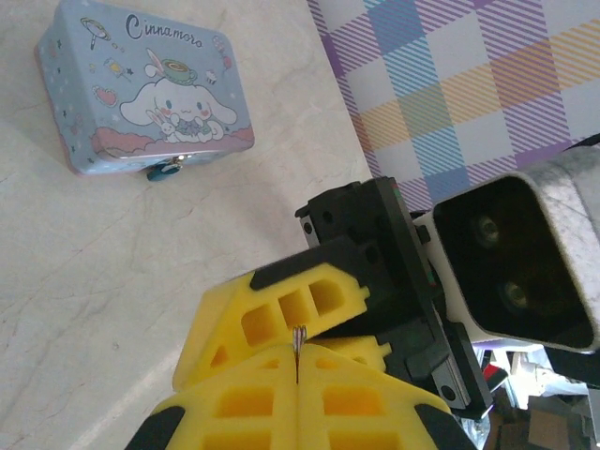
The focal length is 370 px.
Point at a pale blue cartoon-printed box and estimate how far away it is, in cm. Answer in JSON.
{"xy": [144, 86], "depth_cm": 31.8}
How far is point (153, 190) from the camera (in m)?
0.392
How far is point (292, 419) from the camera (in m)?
0.060
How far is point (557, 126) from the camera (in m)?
0.637
